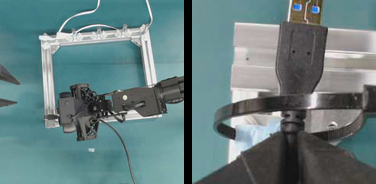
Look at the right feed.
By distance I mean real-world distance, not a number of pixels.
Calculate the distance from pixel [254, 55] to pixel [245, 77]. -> 13 millimeters
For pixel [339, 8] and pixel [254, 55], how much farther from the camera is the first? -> 35 millimeters
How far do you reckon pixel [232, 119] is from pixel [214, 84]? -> 45 millimeters
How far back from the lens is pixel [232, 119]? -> 191 millimeters
